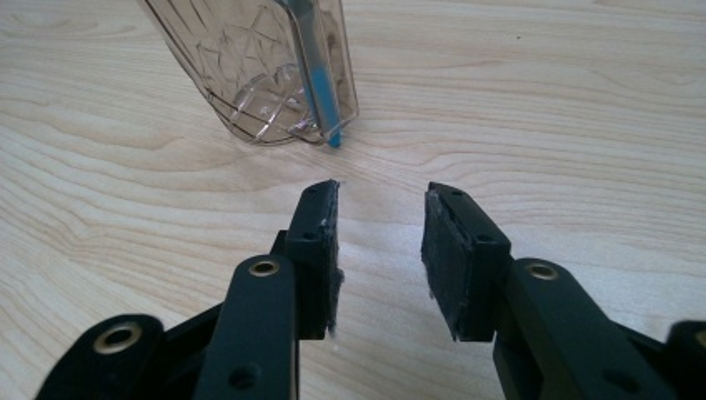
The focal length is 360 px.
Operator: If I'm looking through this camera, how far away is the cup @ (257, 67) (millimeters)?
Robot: about 150 mm
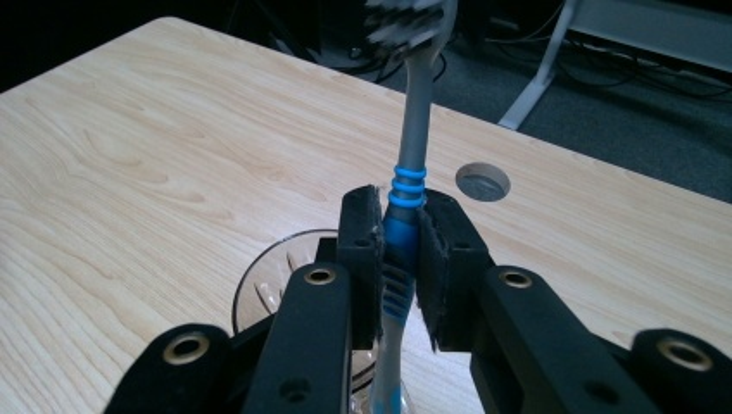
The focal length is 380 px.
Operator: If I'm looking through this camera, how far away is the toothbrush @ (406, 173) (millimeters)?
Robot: about 93 mm
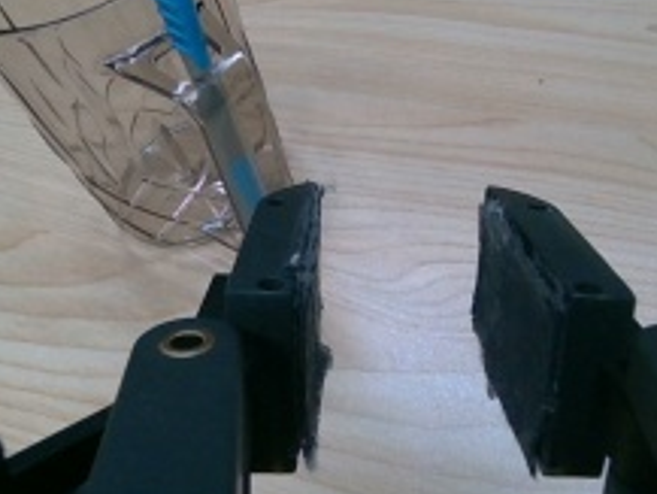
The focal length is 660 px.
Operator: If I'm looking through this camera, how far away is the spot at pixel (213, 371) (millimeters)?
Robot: about 68 mm
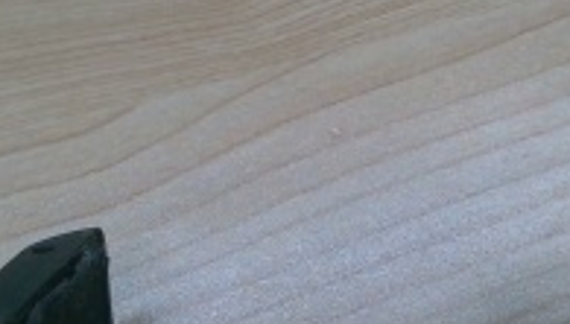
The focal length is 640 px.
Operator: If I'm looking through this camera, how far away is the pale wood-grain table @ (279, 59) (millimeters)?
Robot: about 146 mm
